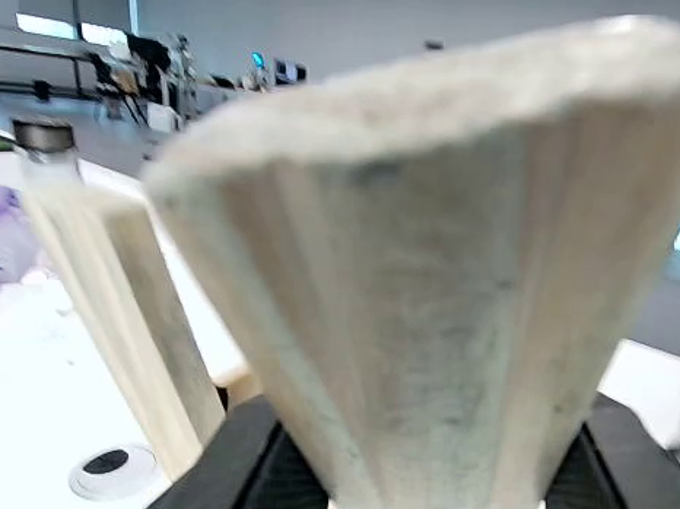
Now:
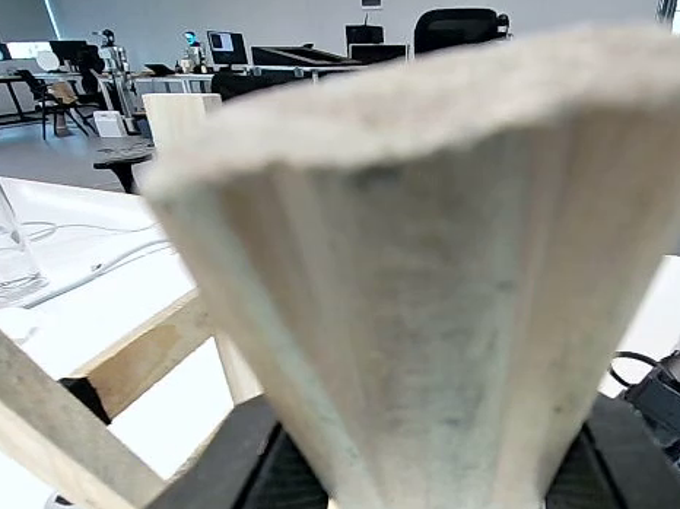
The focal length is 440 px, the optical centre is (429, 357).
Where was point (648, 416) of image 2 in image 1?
hidden
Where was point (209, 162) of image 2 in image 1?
on the gripper
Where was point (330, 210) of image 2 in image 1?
on the gripper
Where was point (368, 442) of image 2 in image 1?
on the gripper
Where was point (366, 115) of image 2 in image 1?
on the gripper
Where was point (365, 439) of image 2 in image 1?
on the gripper
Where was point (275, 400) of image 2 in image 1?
on the gripper
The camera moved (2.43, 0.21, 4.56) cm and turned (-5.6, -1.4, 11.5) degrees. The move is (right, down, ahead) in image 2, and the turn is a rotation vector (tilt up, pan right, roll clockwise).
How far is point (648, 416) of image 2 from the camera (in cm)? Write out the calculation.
In image 1: hidden, so can't triangulate
Depth: about 24.2 cm
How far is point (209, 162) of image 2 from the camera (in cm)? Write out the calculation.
In image 1: it moves with the camera, so can't triangulate
Depth: about 3.9 cm
